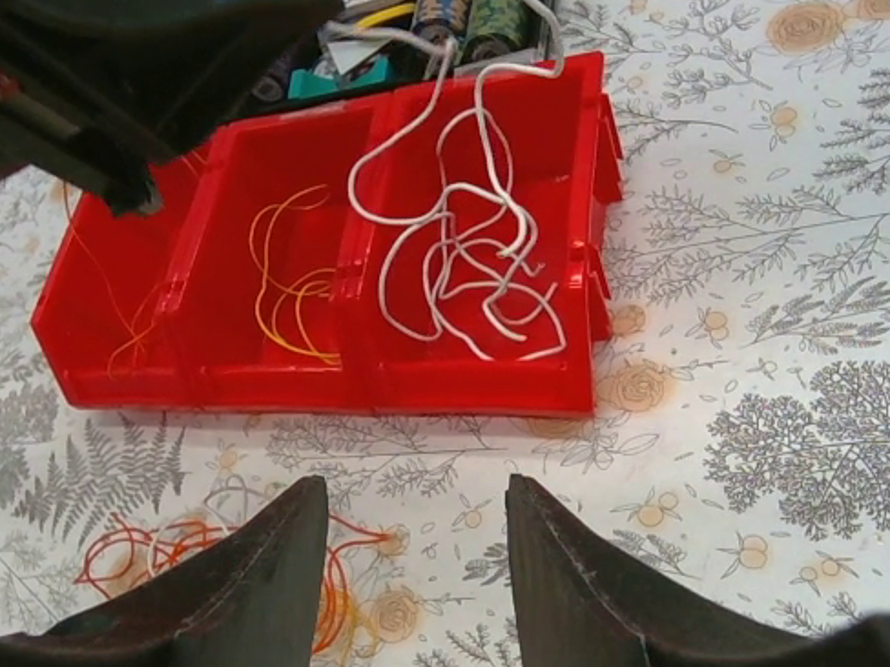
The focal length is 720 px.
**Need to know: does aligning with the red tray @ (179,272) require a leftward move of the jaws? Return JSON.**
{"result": true}

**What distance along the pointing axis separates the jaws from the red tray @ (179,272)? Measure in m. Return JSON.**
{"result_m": 0.249}

